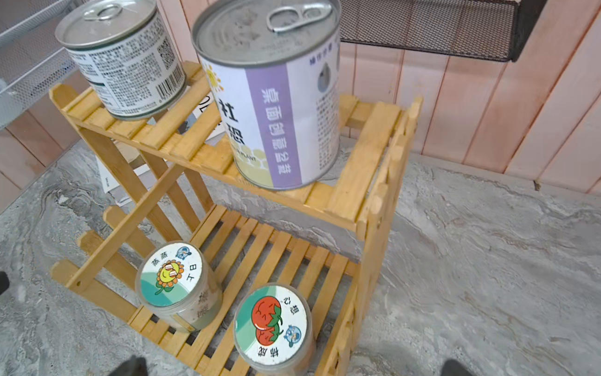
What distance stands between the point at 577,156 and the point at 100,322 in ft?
2.42

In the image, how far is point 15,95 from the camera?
538 millimetres

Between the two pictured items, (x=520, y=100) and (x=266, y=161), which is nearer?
(x=266, y=161)

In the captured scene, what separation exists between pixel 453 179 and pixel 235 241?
1.260 ft

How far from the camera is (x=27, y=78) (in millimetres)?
548

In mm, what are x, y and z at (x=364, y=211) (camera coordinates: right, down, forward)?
(39, 14, 194)

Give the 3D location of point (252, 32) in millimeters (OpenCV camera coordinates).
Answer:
(-24, -72, 156)

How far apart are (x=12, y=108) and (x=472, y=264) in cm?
79.6

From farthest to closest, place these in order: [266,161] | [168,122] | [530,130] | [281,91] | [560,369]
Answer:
1. [530,130]
2. [560,369]
3. [168,122]
4. [266,161]
5. [281,91]

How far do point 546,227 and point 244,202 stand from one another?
476 mm

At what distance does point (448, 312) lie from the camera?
41.5 centimetres

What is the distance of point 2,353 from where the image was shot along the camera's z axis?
0.44m

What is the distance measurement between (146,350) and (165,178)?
0.23 m

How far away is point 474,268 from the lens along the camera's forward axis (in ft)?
1.47

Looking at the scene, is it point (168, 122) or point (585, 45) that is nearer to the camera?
point (168, 122)

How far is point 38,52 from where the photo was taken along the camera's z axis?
61.2cm

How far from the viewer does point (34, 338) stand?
1.475ft

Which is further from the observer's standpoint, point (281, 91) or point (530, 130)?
point (530, 130)

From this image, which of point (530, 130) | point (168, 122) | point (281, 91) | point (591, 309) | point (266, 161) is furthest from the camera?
point (530, 130)

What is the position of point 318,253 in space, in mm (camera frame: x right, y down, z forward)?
(26, 91, 463)

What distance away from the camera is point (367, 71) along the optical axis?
537 mm

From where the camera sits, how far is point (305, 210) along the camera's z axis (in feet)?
0.66

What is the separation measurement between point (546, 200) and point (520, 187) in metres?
0.04
